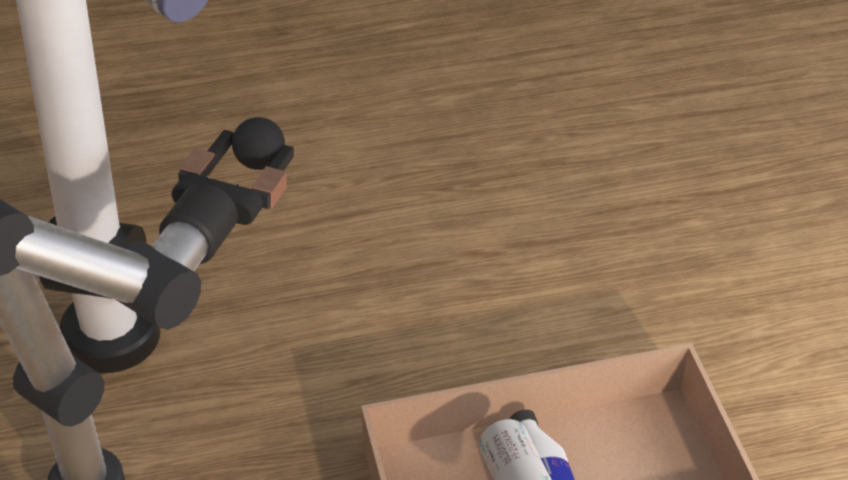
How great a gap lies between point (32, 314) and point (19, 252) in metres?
0.091

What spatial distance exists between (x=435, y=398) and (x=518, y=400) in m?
0.101

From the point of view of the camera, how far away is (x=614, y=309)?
1767 mm

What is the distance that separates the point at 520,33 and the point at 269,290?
0.624 metres

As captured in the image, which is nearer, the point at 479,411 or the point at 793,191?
the point at 479,411

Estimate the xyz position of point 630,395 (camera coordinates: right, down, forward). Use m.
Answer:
(0.237, 0.179, 1.660)

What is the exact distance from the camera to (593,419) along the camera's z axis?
164.3cm

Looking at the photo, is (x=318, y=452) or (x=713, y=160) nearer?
(x=318, y=452)

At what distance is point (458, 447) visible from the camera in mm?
1616

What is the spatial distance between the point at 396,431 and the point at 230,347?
249 millimetres

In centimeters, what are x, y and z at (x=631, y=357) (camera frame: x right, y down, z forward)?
(23.2, 13.1, 161.4)

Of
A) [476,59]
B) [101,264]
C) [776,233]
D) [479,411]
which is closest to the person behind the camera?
[101,264]

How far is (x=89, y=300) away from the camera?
164.0cm

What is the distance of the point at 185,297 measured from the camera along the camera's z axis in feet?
4.437

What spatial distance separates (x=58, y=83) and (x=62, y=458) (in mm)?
386

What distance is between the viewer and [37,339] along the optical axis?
1352mm

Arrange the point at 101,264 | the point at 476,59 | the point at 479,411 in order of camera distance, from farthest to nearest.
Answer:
the point at 476,59 > the point at 479,411 > the point at 101,264

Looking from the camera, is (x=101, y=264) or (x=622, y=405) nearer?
(x=101, y=264)

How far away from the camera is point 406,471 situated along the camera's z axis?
159.3 centimetres

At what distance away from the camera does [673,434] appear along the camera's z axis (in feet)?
5.339

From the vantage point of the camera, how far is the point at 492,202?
190.3 centimetres

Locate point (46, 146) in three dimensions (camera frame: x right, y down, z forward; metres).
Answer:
(-0.395, -0.098, 1.514)

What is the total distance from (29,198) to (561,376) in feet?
2.523
